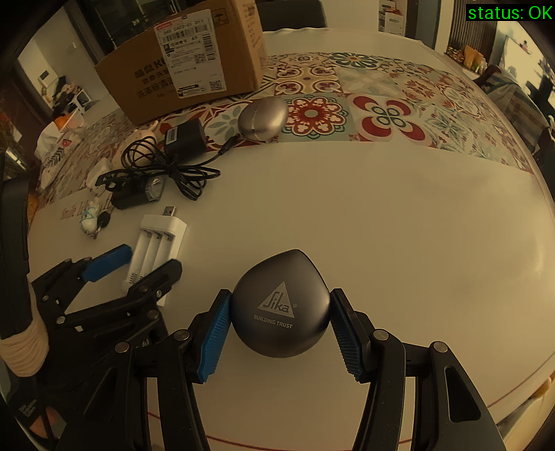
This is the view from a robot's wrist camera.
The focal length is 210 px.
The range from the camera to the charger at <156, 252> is 0.166 metres.
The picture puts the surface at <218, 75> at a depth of 0.210 metres.
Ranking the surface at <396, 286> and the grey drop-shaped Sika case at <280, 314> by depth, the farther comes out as the surface at <396, 286>.
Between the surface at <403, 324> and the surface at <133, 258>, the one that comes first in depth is the surface at <403, 324>.
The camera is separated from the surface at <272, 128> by 0.180 metres.
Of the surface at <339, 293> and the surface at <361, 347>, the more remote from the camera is the surface at <339, 293>.
